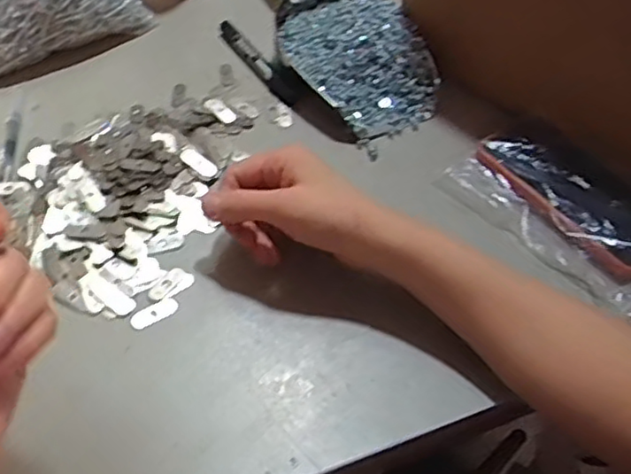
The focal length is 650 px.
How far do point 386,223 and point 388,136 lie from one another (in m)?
0.170

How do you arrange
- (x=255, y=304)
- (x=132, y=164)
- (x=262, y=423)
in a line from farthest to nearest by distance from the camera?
(x=132, y=164)
(x=255, y=304)
(x=262, y=423)

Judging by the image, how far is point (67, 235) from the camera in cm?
47.5

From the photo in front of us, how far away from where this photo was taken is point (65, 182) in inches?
19.63

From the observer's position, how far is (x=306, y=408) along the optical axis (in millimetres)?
421

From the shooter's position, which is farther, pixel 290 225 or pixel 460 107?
pixel 460 107

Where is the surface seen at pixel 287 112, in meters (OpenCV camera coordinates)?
(-0.027, -0.112, 0.596)

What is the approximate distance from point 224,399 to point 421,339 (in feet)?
0.467

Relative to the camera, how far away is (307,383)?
1.418 feet

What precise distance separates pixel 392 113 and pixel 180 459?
359 millimetres

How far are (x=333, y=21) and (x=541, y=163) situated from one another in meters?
0.229

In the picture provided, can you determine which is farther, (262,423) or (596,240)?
(596,240)

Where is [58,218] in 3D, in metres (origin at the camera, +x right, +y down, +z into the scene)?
(-0.198, -0.015, 0.482)

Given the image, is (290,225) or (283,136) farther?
(283,136)

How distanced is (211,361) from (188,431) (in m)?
0.051

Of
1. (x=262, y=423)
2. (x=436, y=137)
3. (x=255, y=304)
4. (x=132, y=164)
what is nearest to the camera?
(x=262, y=423)

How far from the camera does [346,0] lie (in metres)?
0.649

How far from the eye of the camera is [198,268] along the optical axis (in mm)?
482

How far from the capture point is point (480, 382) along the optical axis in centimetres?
44.2

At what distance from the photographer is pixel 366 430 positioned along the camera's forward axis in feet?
1.368

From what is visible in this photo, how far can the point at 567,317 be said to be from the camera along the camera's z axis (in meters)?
0.424

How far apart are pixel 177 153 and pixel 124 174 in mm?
51

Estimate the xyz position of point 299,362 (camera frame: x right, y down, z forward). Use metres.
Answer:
(-0.011, 0.085, 0.441)
